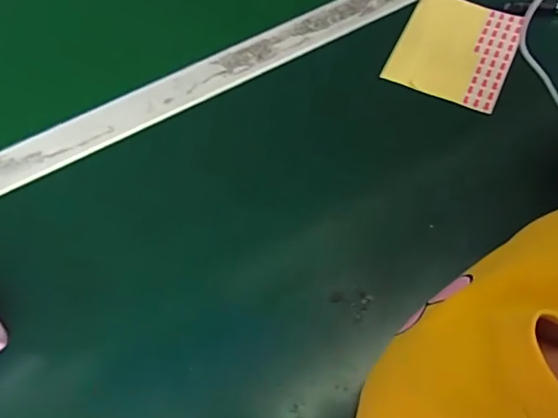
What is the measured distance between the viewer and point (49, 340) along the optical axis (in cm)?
76.0

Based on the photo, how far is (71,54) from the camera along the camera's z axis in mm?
728

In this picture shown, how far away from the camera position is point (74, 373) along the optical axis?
2.564 feet

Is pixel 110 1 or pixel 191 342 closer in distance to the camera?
pixel 110 1

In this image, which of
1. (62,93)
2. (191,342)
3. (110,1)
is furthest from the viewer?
(191,342)

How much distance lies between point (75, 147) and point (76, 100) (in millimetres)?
378

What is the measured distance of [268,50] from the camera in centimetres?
46.4

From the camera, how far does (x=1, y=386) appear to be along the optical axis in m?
0.727

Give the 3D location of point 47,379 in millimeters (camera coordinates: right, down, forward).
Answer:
(-342, 255, 762)

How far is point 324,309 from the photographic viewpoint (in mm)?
902

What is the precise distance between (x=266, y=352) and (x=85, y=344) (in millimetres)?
299

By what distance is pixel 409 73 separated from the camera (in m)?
0.434

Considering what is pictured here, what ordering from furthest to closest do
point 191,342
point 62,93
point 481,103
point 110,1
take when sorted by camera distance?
point 191,342, point 62,93, point 110,1, point 481,103

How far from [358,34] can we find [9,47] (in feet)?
1.611

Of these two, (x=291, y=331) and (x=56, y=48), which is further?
(x=291, y=331)

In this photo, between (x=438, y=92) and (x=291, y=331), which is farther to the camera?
(x=291, y=331)

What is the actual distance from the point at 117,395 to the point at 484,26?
74.1cm

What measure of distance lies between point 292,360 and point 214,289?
198 millimetres

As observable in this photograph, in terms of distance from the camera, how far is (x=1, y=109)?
0.750 m

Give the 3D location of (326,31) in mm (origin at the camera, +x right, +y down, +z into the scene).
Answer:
(45, -165, 469)

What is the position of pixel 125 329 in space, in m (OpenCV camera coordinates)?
(-0.244, 0.194, 0.814)

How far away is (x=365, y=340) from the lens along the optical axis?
890 mm

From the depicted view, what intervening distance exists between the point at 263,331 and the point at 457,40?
1.998 ft
